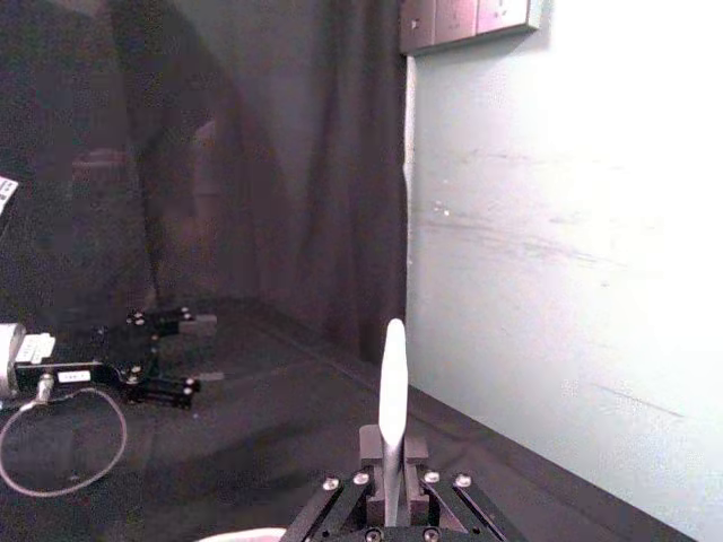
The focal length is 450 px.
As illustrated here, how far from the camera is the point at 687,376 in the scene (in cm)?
60.2

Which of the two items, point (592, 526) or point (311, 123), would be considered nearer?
point (592, 526)

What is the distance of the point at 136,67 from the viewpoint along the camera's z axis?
71.8cm

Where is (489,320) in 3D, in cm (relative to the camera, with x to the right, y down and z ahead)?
(24.2, 9.0, 83.4)

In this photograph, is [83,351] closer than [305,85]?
Yes

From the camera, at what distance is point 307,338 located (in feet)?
2.348

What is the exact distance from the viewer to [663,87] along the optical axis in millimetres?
575

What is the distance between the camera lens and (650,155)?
598mm

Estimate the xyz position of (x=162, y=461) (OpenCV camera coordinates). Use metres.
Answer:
(-0.185, 0.176, 0.411)

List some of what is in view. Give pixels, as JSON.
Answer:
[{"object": "narrow white blade", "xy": [392, 378]}]

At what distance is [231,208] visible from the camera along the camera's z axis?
86.4cm

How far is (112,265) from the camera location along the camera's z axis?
0.779 metres

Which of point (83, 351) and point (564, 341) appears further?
point (564, 341)

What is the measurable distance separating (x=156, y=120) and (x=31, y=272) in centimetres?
32.3

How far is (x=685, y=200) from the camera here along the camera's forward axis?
0.576 meters

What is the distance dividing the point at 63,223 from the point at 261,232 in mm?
336

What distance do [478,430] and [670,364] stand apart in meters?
0.342

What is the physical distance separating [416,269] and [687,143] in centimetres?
52.1
